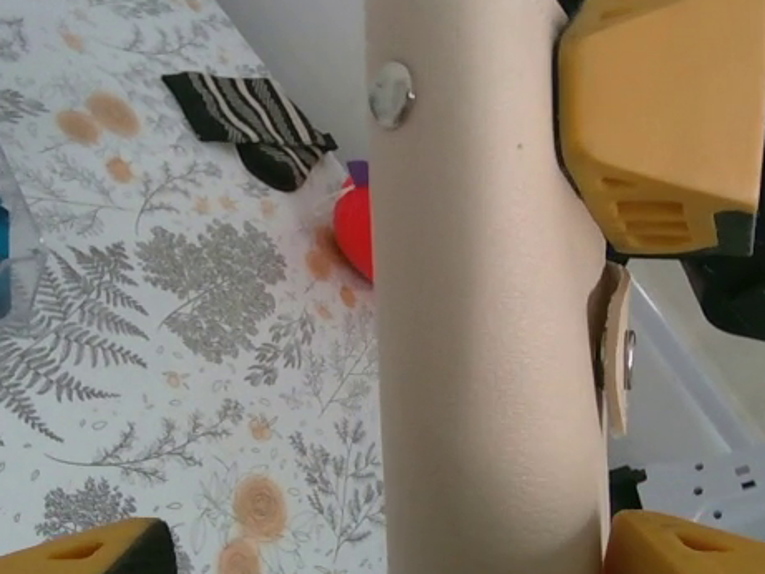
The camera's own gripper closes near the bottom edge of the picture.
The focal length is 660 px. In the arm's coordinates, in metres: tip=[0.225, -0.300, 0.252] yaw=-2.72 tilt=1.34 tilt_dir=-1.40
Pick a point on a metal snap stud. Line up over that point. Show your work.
Metal snap stud: at (390, 95)
Going straight down, the gripper lands at: (388, 547)
Gap right in the image: about -0.039 m
Gap up in the image: about 0.026 m
Image right, in the arm's axes = (cos(yaw), sin(yaw)) = (cos(-2.72), sin(-2.72)) = (-0.912, -0.409)
Image up, in the arm's axes = (-sin(yaw), cos(yaw)) = (0.409, -0.912)
Move = gap right * image right + gap up * image up = -0.039 * (-0.912, -0.409) + 0.026 * (0.409, -0.912) = (0.046, -0.008) m
Target = tip + move = (0.225, -0.300) + (0.046, -0.008) = (0.271, -0.308) m
Distance to move = sqrt(0.046^2 + (-0.008)^2) = 0.047 m
Lined up to begin with (within 0.02 m)? 0.047 >= 0.02, so no
